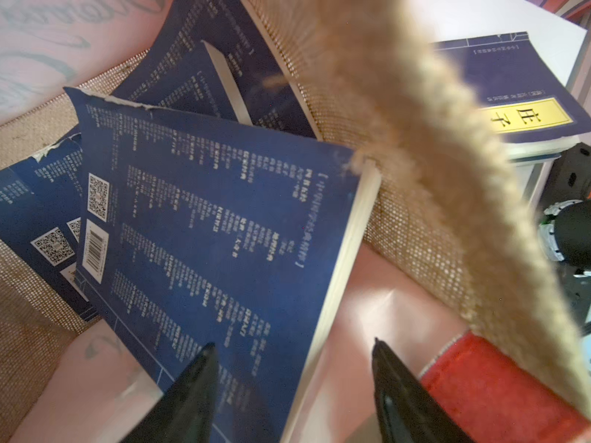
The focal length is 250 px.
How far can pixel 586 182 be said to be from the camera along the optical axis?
0.890 feet

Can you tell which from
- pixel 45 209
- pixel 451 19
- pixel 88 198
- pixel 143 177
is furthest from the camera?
pixel 451 19

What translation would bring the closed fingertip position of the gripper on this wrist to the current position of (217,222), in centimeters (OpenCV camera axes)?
(-3.5, -4.9, 1.7)

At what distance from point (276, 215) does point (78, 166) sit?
20.4cm

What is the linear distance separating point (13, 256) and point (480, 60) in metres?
0.46

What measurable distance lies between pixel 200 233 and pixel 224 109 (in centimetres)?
6.1

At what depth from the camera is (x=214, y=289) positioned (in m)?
0.12

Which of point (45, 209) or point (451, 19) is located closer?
point (45, 209)

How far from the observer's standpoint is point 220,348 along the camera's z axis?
0.12 meters

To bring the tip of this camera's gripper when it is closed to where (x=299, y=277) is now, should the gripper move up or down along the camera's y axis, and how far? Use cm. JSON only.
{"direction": "up", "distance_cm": 2.9}

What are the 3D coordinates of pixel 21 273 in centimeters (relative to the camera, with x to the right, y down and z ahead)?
(-21.6, 3.8, 19.4)

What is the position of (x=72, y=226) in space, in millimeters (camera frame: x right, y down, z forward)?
(-184, 3, 203)

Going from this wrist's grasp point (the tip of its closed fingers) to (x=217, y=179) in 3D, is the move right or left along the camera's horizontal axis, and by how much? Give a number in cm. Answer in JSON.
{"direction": "left", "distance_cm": 3.5}

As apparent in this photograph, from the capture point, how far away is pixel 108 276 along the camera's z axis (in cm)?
16.7

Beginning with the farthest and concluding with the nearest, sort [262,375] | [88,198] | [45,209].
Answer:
1. [45,209]
2. [88,198]
3. [262,375]

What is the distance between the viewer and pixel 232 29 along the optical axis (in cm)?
12.7

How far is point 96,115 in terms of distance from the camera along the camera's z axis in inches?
6.04

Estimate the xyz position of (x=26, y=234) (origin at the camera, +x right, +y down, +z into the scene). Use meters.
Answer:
(-0.210, 0.010, 0.192)

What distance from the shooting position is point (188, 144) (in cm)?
11.8

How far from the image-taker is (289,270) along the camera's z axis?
96mm

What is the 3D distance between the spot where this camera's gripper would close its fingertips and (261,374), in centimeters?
2.0

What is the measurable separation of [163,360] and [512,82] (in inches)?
14.54

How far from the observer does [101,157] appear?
158 mm

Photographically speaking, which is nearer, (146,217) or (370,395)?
(370,395)

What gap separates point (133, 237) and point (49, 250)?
114 millimetres

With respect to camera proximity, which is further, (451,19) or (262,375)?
(451,19)

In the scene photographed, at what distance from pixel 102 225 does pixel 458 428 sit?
8.02 inches
